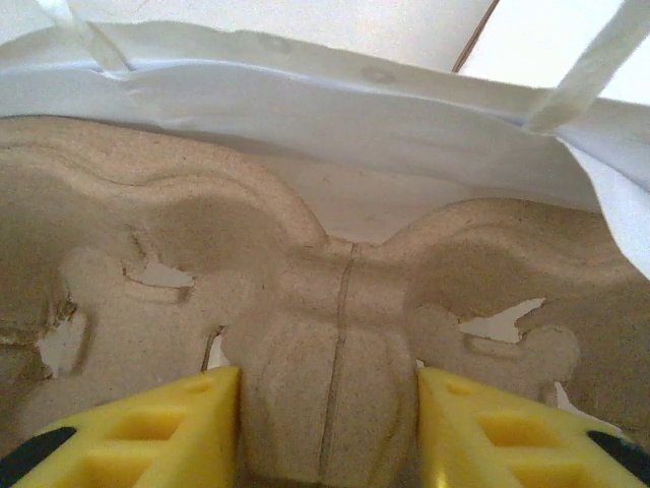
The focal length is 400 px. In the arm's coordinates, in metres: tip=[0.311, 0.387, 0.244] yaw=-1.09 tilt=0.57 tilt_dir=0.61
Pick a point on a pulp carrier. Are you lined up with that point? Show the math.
Pulp carrier: pixel (335, 305)
Going straight down, the gripper lands at: (328, 386)
Error right in the image ≈ 0.002 m
Error up in the image ≈ 0.019 m
Image right, in the arm's axes = (cos(yaw), sin(yaw)) = (cos(-1.09), sin(-1.09)) = (0.462, -0.887)
Image up, in the arm's axes = (-sin(yaw), cos(yaw)) = (0.887, 0.462)
Move = error right × image right + error up × image up = 0.002 × (0.462, -0.887) + 0.019 × (0.887, 0.462) = (0.018, 0.007) m
Goal = tip + move = (0.311, 0.387) + (0.018, 0.007) = (0.329, 0.394) m
Distance to move = √(0.018² + 0.007²) = 0.019 m
Lined up (within 0.02 m)? 0.019 < 0.02, so yes
